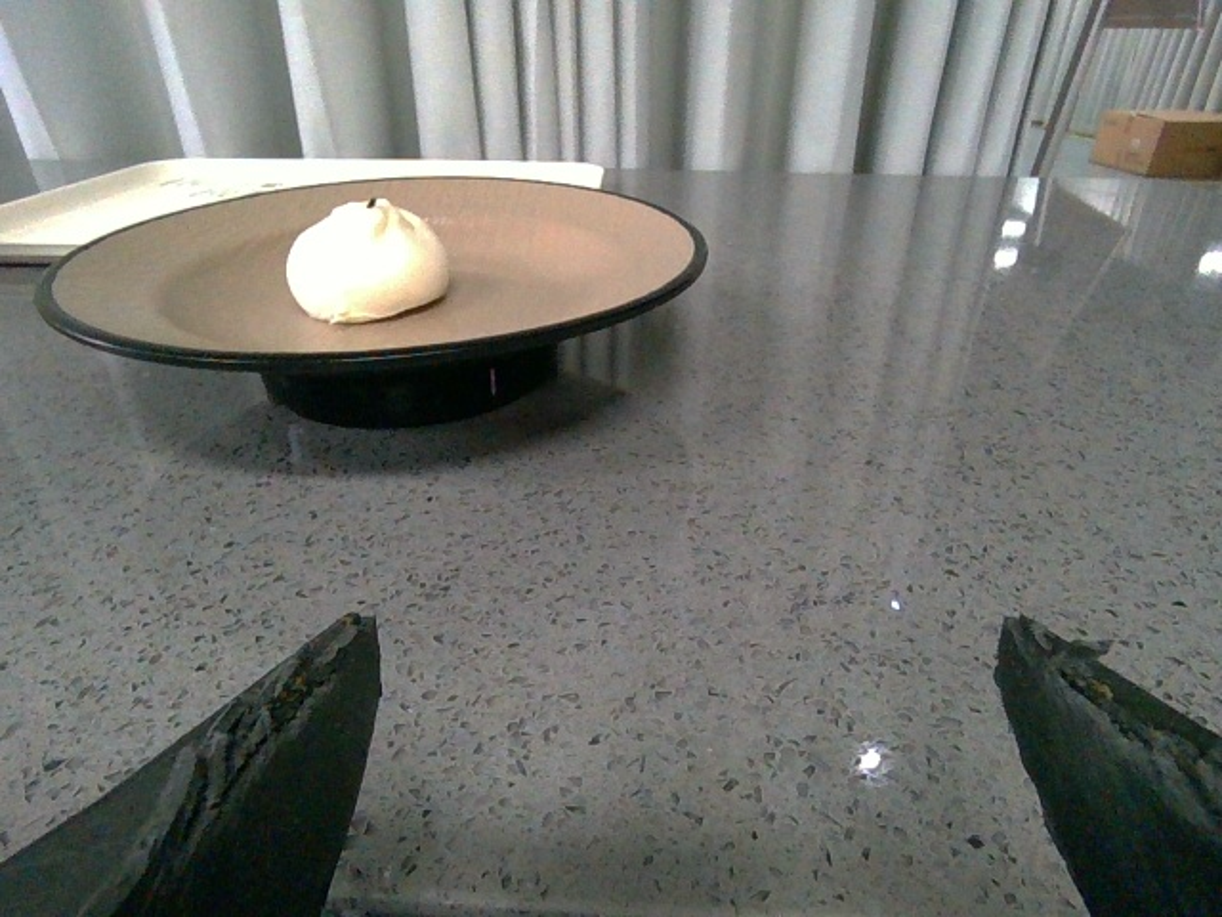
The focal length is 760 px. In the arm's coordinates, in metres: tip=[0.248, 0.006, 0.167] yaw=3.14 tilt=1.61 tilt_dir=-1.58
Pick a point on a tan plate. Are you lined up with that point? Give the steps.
Tan plate: at (573, 241)
Spot straight below the gripper: (668, 879)
Error right in the picture ≈ -0.024 m
Error up in the picture ≈ 0.262 m
Picture right, in the arm's axes = (cos(yaw), sin(yaw)) = (cos(3.14), sin(3.14)) = (-1.000, 0.002)
Picture up, in the arm's axes = (-sin(yaw), cos(yaw)) = (-0.002, -1.000)
Move = error right × picture right + error up × picture up = -0.024 × (-1.000, 0.002) + 0.262 × (-0.002, -1.000) = (0.023, -0.262) m
Target = tip + move = (0.248, 0.006) + (0.023, -0.262) = (0.271, -0.256) m
Length of the move = √(0.023² + (-0.262)²) = 0.263 m
Lined up (within 0.02 m)? 0.263 ≥ 0.02, so no
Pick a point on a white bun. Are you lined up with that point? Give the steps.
White bun: at (367, 260)
Spot straight below the gripper: (668, 879)
Error right in the picture ≈ -0.092 m
Error up in the picture ≈ 0.188 m
Picture right, in the arm's axes = (cos(yaw), sin(yaw)) = (cos(3.14), sin(3.14)) = (-1.000, 0.002)
Picture up, in the arm's axes = (-sin(yaw), cos(yaw)) = (-0.002, -1.000)
Move = error right × picture right + error up × picture up = -0.092 × (-1.000, 0.002) + 0.188 × (-0.002, -1.000) = (0.092, -0.188) m
Target = tip + move = (0.248, 0.006) + (0.092, -0.188) = (0.340, -0.182) m
Length of the move = √(0.092² + (-0.188)²) = 0.209 m
Lined up (within 0.02 m)? 0.209 ≥ 0.02, so no
